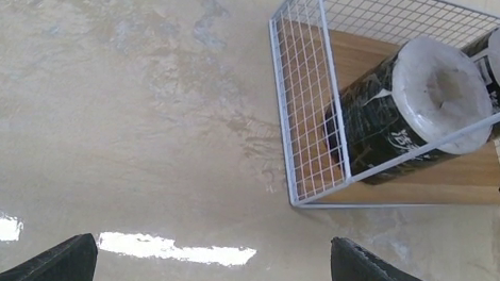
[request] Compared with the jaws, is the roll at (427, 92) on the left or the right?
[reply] right
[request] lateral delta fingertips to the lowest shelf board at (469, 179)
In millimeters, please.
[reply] 277 to the right
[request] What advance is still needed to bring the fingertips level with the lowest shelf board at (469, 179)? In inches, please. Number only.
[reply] 9.0
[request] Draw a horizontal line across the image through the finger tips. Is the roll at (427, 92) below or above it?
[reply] above
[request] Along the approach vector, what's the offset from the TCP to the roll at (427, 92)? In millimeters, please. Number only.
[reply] 175
